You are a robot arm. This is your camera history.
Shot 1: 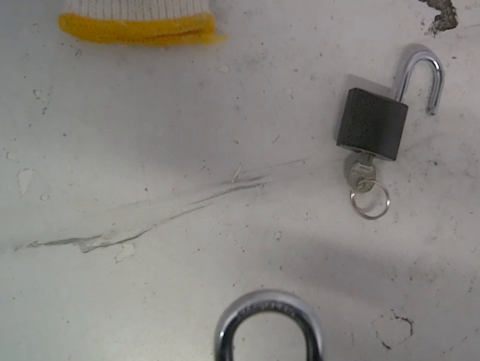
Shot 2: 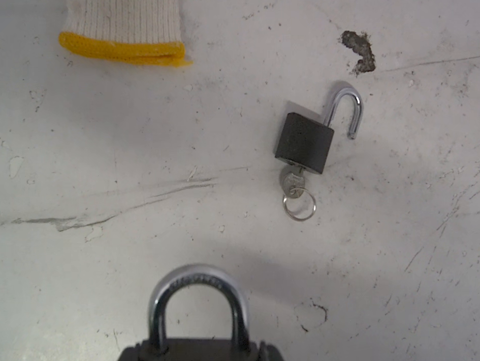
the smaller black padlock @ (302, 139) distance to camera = 21.8 cm
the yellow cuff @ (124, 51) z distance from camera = 18.2 cm
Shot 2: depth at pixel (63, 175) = 18.5 cm
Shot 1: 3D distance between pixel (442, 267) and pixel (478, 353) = 5.5 cm
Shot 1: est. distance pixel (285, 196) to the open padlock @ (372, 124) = 5.6 cm
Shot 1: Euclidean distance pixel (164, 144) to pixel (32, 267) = 8.3 cm
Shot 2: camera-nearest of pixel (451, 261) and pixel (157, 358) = Pixel (157, 358)
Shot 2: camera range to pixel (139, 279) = 20.1 cm
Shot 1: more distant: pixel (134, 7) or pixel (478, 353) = Pixel (478, 353)
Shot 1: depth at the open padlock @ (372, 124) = 18.6 cm
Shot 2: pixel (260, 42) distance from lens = 21.9 cm
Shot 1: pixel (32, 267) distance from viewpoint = 18.8 cm
